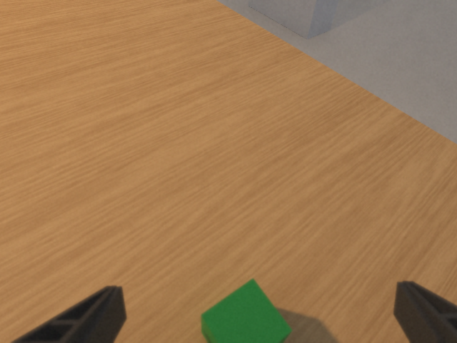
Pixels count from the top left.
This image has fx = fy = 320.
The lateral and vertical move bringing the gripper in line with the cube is 0.5 cm left and 0.8 cm down.
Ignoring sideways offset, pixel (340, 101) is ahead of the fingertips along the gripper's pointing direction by 14.5 cm.
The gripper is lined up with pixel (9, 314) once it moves 8.8 cm left and 1.4 cm down.
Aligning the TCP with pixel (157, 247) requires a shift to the left.
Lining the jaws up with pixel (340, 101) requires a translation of 5.8 cm right and 5.0 cm up.
